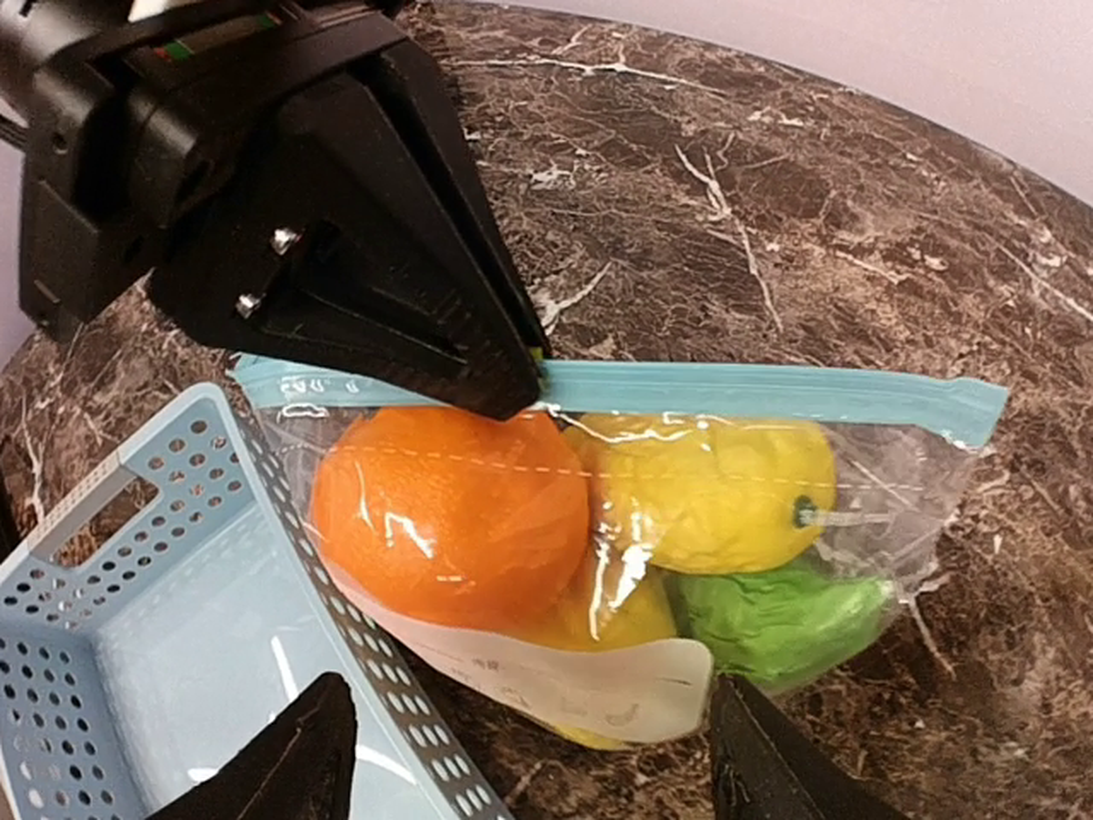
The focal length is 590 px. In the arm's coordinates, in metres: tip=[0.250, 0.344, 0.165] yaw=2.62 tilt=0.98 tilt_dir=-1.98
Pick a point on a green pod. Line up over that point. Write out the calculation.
Green pod: pixel (776, 627)
Going straight down, the gripper lands at: (564, 711)
Error right in the picture ≈ 0.052 m
Error up in the picture ≈ 0.016 m
Picture right, in the arm's axes = (cos(yaw), sin(yaw)) = (cos(2.62), sin(2.62)) = (-0.867, 0.498)
Picture up, in the arm's axes = (-sin(yaw), cos(yaw)) = (-0.498, -0.867)
Move = error right × picture right + error up × picture up = 0.052 × (-0.867, 0.498) + 0.016 × (-0.498, -0.867) = (-0.053, 0.012) m
New position = tip + move = (0.250, 0.344) + (-0.053, 0.012) = (0.197, 0.356) m
Length of the move = √((-0.053)² + 0.012²) = 0.054 m
Lined up before the move (within 0.02 m)? 0.054 ≥ 0.02, so no
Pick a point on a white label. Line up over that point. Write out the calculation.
White label: pixel (642, 692)
Going straight down, the gripper lands at: (564, 711)
Error right in the picture ≈ 0.019 m
Error up in the picture ≈ 0.004 m
Picture right, in the arm's axes = (cos(yaw), sin(yaw)) = (cos(2.62), sin(2.62)) = (-0.867, 0.498)
Picture up, in the arm's axes = (-sin(yaw), cos(yaw)) = (-0.498, -0.867)
Move = error right × picture right + error up × picture up = 0.019 × (-0.867, 0.498) + 0.004 × (-0.498, -0.867) = (-0.018, 0.006) m
New position = tip + move = (0.250, 0.344) + (-0.018, 0.006) = (0.232, 0.350) m
Length of the move = √((-0.018)² + 0.006²) = 0.019 m
Lined up before the move (within 0.02 m)? 0.019 < 0.02, so yes
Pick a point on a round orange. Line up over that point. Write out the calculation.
Round orange: pixel (453, 511)
Going straight down, the gripper lands at: (564, 711)
Error right in the picture ≈ -0.018 m
Error up in the picture ≈ 0.042 m
Picture right, in the arm's axes = (cos(yaw), sin(yaw)) = (cos(2.62), sin(2.62)) = (-0.867, 0.498)
Picture up, in the arm's axes = (-sin(yaw), cos(yaw)) = (-0.498, -0.867)
Move = error right × picture right + error up × picture up = -0.018 × (-0.867, 0.498) + 0.042 × (-0.498, -0.867) = (-0.005, -0.045) m
New position = tip + move = (0.250, 0.344) + (-0.005, -0.045) = (0.245, 0.299) m
Length of the move = √((-0.005)² + (-0.045)²) = 0.045 m
Lined up before the move (within 0.02 m)? 0.045 ≥ 0.02, so no
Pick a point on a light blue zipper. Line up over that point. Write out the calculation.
Light blue zipper: pixel (962, 409)
Going straight down, the gripper lands at: (564, 711)
Error right in the picture ≈ 0.094 m
Error up in the picture ≈ 0.049 m
Picture right, in the arm's axes = (cos(yaw), sin(yaw)) = (cos(2.62), sin(2.62)) = (-0.867, 0.498)
Picture up, in the arm's axes = (-sin(yaw), cos(yaw)) = (-0.498, -0.867)
Move = error right × picture right + error up × picture up = 0.094 × (-0.867, 0.498) + 0.049 × (-0.498, -0.867) = (-0.106, 0.004) m
New position = tip + move = (0.250, 0.344) + (-0.106, 0.004) = (0.144, 0.348) m
Length of the move = √((-0.106)² + 0.004²) = 0.106 m
Lined up before the move (within 0.02 m)? 0.106 ≥ 0.02, so no
